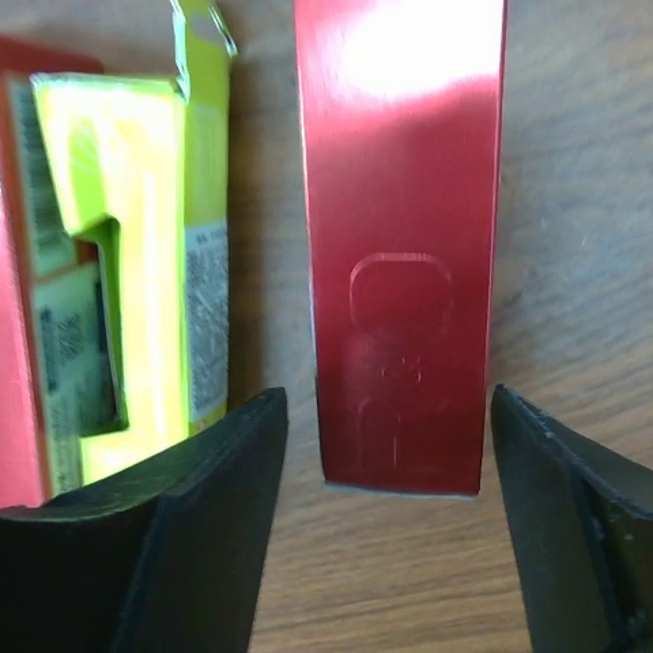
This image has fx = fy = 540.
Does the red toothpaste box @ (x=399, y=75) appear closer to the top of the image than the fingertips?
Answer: yes
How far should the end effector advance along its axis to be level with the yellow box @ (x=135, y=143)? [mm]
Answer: 30 mm
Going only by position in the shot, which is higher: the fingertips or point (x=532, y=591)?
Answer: the fingertips
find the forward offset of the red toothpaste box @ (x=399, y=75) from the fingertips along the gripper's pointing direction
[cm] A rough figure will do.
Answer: 2 cm
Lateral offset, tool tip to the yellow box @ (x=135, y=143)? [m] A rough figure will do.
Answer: left by 0.06 m
